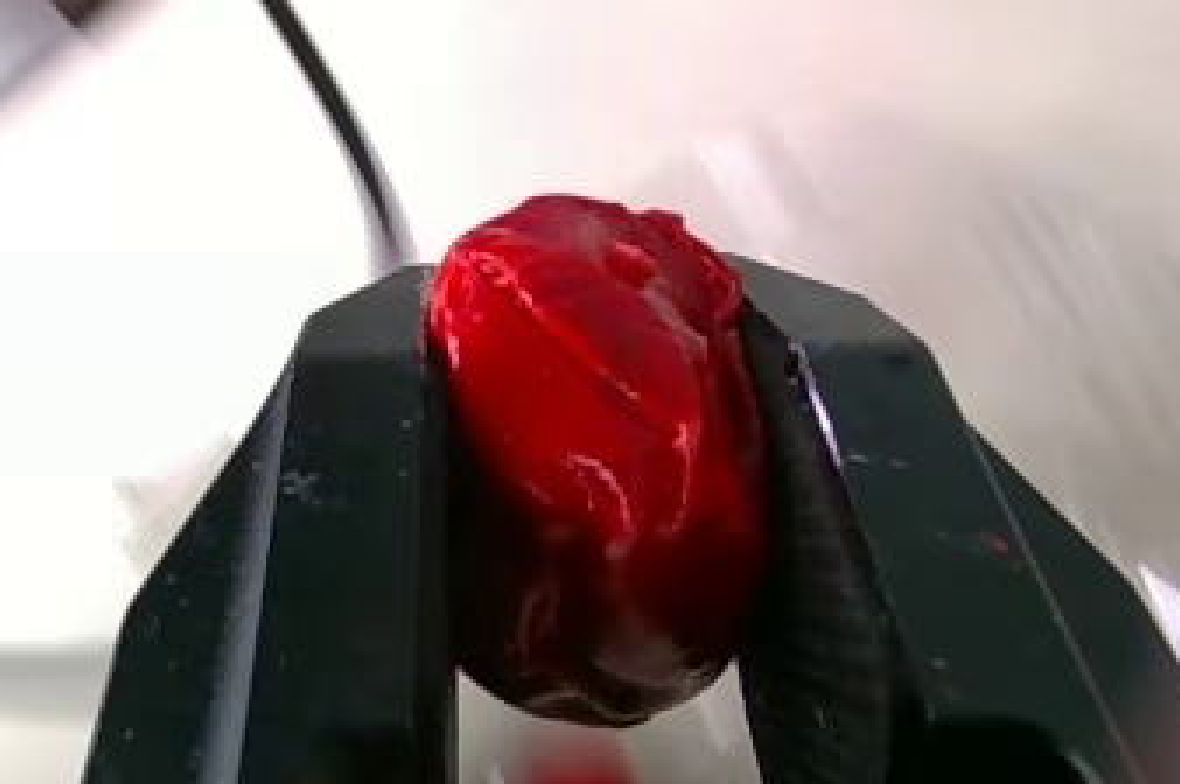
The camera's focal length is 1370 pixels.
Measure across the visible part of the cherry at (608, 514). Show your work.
True size ≈ 3.0 cm
Edge pixels: (579, 197), (628, 723)
Apparent size = √((628 - 579)² + (723 - 197)²) = 528 px
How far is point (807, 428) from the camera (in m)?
0.070
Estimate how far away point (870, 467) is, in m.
0.065
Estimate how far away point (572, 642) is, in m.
0.073
